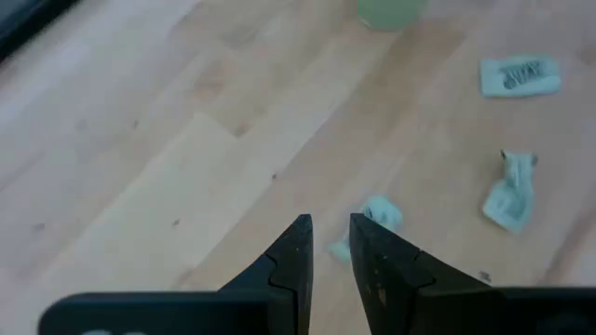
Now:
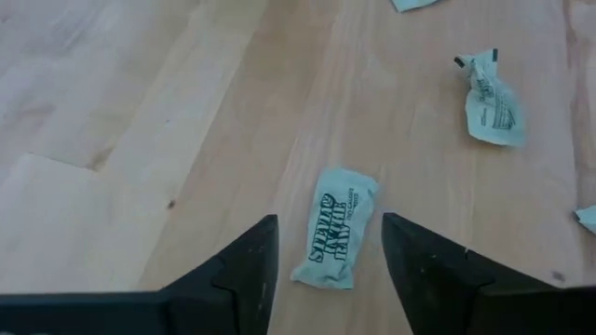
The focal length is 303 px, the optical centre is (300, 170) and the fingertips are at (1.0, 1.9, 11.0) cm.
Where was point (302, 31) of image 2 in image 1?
[403, 84]
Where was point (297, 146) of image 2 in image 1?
[363, 171]
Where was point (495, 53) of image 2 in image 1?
[535, 160]
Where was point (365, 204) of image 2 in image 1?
[388, 226]
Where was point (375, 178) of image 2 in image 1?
[402, 212]
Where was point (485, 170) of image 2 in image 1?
[481, 238]
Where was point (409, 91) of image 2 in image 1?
[457, 162]
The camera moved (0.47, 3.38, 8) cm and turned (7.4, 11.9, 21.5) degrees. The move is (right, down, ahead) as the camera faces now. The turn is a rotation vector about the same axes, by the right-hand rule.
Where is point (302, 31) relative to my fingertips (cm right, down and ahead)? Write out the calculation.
In image 1: (403, 84)
Lens distortion: small
Corrected for the turn = (403, 84) rotated by (-7.4, -11.9, -21.5) degrees = (307, 108)
Parallax in y = 108 - 31 = 77 px
Pixels from centre = 108 - 170 = -62 px
Depth = (focal length * move down - pixels from centre * move ahead) / parallax = (303 * 3.38 - (-62) * 8) / 77 = (1024.14 - (-496)) / 77 = 1520.14 / 77 = 19.7 cm
Right of the camera ~ 0.1 cm
Down from the camera ~ -9.2 cm
From the fingertips = (right, down, depth) - fingertips = (0.1, -9.2, 19.7) - (1.0, 1.9, 11.0) = (-0.9, -11.1, 8.7) cm
Between the fingers? no
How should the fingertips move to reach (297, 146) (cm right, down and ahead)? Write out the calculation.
In image 1: (363, 171)
Lens distortion: small
Corrected for the turn = (363, 171) rotated by (-7.4, -11.9, -21.5) degrees = (304, 198)
Parallax in y = 198 - 146 = 52 px
Pixels from centre = 198 - 170 = 28 px
Depth = (focal length * move down - pixels from centre * move ahead) / parallax = (303 * 3.38 - 28 * 8) / 52 = (1024.14 - 224) / 52 = 800.14 / 52 = 15.4 cm
Right of the camera = (x - centre x) * depth / focal length = (297 - 300) * 15.4 / 303 = -0.2 cm
Down from the camera = (y - centre y) * depth / focal length = (146 - 170) * 15.4 / 303 = -1.2 cm
From the fingertips = (right, down, depth) - fingertips = (-0.2, -1.2, 15.4) - (1.0, 1.9, 11.0) = (-1.2, -3.1, 4.4) cm
Between the fingers? no
